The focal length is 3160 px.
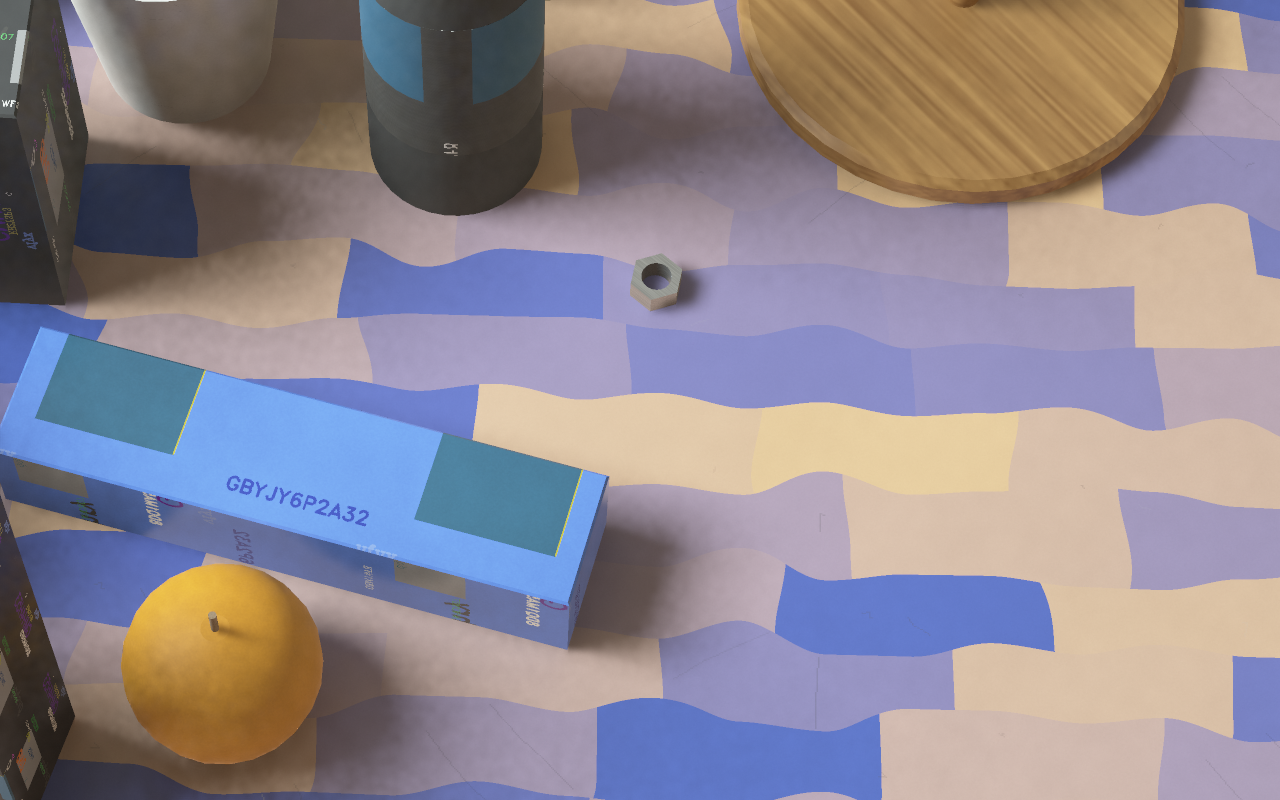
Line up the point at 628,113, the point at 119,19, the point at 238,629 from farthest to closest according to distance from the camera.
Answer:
the point at 628,113
the point at 119,19
the point at 238,629

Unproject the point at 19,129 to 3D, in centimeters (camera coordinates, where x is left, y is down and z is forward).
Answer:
(18.9, -8.3, 96.5)

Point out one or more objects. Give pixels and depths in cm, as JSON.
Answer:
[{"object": "nut", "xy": [659, 269], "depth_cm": 107.7}]

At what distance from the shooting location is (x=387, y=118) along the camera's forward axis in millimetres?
1048

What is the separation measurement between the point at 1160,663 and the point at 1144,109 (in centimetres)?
20.3

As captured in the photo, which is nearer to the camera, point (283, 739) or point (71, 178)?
point (283, 739)

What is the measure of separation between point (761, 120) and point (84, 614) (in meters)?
0.293

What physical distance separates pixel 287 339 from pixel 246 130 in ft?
0.275

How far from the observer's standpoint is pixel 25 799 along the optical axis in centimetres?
96.9

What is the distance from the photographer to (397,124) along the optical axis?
104.6cm

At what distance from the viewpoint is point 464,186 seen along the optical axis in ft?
3.513

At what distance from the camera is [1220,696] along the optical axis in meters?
1.019

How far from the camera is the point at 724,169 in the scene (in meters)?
1.100

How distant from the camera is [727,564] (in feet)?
3.389

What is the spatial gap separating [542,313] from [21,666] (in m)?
0.236

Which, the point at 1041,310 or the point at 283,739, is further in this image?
the point at 1041,310

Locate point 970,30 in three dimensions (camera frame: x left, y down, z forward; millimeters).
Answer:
(-116, -130, 1113)

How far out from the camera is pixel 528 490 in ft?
3.283
